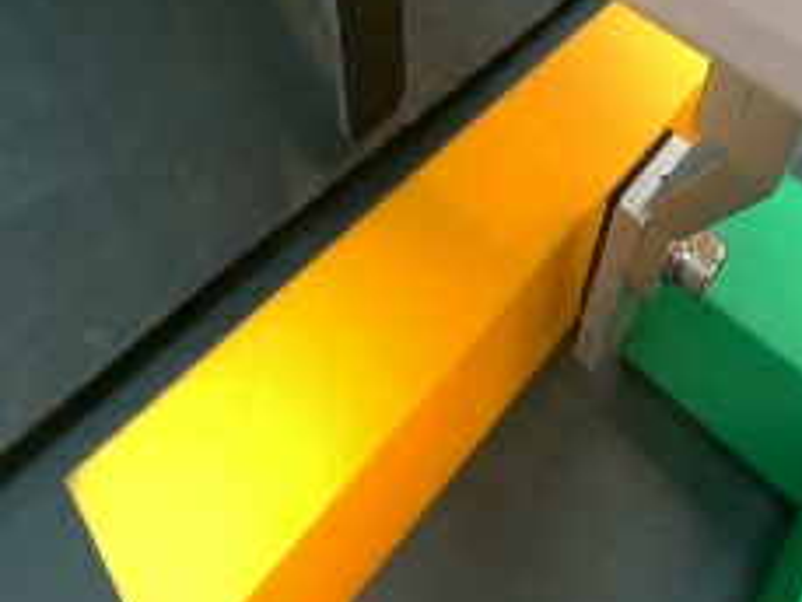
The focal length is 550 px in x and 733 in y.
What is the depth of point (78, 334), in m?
0.140
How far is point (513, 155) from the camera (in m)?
0.138
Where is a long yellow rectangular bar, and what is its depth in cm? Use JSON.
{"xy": [236, 519], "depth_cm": 9.4}
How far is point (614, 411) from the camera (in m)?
0.145
